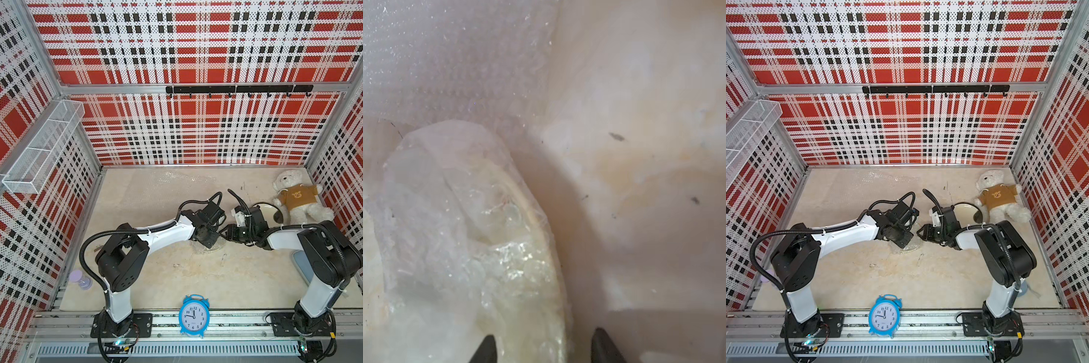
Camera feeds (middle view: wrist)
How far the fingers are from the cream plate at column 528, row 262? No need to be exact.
0.03 m
